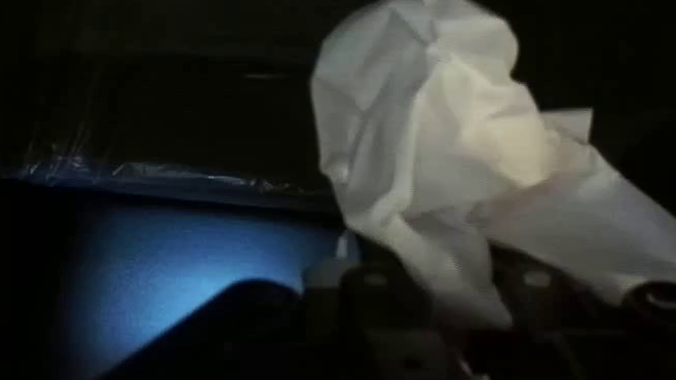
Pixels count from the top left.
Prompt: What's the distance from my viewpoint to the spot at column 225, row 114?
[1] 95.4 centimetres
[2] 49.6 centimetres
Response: 2

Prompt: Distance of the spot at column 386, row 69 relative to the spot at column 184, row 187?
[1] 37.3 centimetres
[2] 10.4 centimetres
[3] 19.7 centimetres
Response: 1

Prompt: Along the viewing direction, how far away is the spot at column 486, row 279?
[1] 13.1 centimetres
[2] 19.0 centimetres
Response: 1

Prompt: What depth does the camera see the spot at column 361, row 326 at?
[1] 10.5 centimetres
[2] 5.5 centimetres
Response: 1

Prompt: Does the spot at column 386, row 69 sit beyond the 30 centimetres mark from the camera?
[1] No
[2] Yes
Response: 1

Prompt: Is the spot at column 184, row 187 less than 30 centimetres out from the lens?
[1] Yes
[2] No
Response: 2

